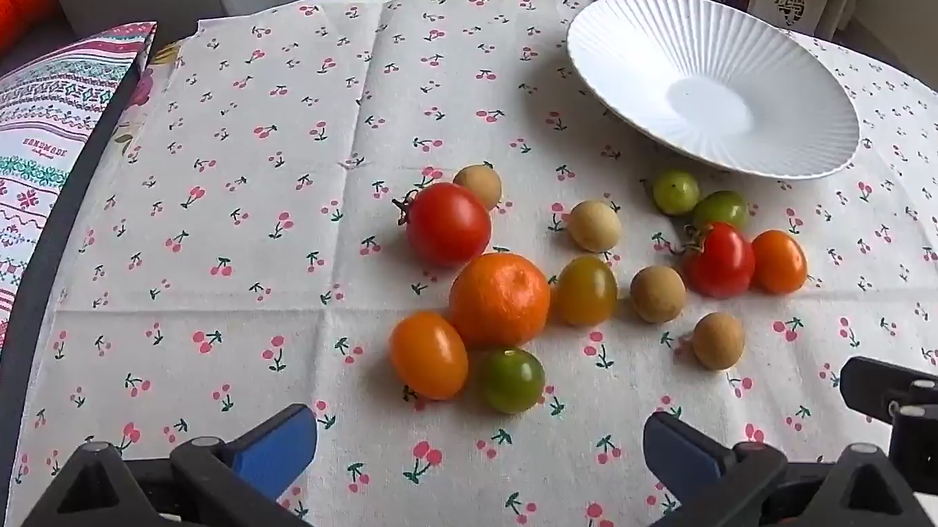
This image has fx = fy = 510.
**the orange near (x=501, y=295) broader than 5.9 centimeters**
no

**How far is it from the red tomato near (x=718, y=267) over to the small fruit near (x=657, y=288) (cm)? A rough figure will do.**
4 centimeters

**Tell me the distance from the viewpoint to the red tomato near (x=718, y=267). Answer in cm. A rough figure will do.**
23 centimeters

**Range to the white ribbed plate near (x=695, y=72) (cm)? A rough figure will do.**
33 centimeters

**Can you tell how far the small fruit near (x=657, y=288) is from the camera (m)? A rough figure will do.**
0.22 meters

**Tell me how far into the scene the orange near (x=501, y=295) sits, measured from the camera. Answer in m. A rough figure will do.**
0.21 meters

